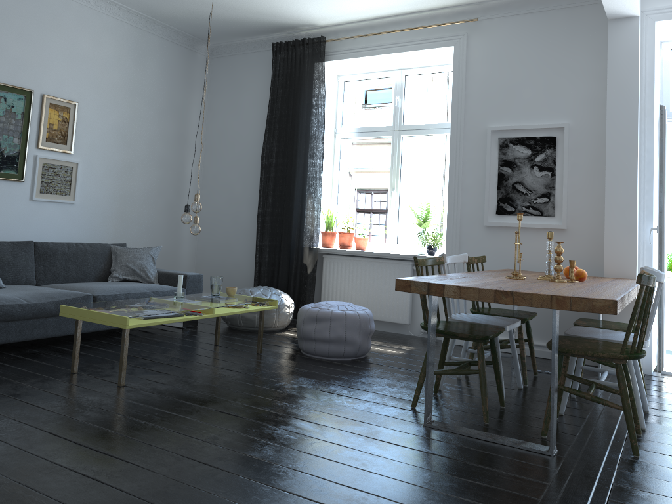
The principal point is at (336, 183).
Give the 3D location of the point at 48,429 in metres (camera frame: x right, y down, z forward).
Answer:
(-1.26, 1.08, 2.53)

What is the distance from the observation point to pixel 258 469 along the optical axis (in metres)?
2.23

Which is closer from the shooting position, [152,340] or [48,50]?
[152,340]

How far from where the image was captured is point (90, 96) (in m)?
5.66

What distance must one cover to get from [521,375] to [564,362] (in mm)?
1115

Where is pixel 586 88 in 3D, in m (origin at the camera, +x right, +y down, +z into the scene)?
(2.10, -0.79, 4.84)

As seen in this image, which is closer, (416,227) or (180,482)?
(180,482)

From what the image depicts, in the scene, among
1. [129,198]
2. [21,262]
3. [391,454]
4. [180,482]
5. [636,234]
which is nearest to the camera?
[180,482]

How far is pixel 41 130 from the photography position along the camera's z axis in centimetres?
520

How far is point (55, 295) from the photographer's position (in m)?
4.15

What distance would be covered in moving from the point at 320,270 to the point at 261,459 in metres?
3.79

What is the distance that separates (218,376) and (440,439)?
1.52 m

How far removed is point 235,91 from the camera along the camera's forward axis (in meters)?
6.84

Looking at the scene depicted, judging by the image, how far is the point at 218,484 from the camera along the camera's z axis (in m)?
2.08

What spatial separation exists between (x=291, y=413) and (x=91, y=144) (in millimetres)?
3817

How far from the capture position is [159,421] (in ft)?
8.89

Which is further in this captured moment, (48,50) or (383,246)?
(383,246)

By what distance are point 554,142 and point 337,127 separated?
2.53 metres

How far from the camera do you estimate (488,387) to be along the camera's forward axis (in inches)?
146

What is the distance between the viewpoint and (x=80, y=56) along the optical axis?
5.56 meters

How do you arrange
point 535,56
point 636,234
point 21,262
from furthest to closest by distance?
point 535,56, point 21,262, point 636,234

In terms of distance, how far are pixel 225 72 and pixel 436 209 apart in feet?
9.95

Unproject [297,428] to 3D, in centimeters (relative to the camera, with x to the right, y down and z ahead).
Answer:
(-18, 116, 273)
